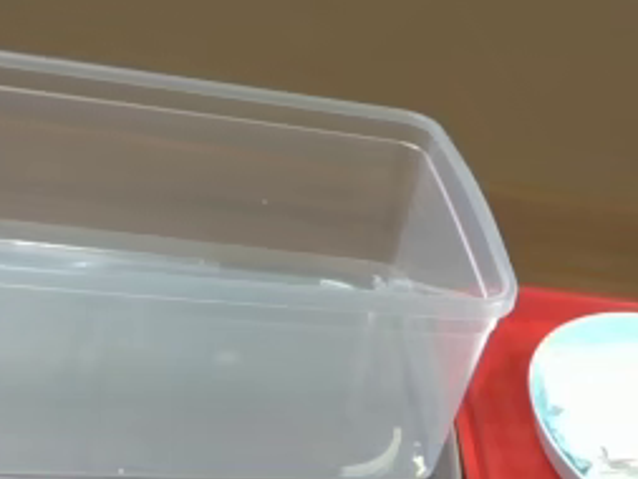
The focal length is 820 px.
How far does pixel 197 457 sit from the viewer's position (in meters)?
0.31

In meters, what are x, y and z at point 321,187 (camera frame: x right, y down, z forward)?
(0.003, -0.027, 0.443)

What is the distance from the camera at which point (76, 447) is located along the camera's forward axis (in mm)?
306

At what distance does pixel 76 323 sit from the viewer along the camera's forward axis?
10.64 inches

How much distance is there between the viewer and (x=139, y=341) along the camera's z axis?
275 mm

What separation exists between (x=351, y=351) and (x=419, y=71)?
0.36m

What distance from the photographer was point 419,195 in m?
0.41

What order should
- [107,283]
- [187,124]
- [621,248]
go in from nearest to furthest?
1. [107,283]
2. [187,124]
3. [621,248]

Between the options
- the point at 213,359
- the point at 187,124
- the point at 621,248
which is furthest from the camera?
the point at 621,248

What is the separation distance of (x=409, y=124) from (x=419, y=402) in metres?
0.17

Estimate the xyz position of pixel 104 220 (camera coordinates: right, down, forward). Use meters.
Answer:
(-0.110, -0.009, 0.452)

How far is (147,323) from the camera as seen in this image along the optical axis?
0.27 meters

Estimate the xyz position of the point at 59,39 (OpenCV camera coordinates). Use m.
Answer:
(-0.168, -0.131, 0.578)

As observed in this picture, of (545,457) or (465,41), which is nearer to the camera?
(545,457)

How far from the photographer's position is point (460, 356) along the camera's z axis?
0.935 ft

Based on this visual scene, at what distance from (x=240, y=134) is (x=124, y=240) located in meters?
0.09

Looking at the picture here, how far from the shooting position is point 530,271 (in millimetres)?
516

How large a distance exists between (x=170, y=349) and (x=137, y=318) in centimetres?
1.6

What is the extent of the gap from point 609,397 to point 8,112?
327 mm

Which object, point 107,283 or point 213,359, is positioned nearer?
point 107,283

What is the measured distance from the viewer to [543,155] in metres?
0.63

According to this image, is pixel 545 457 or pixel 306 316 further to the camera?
pixel 545 457

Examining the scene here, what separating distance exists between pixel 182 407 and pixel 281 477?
5.3 centimetres
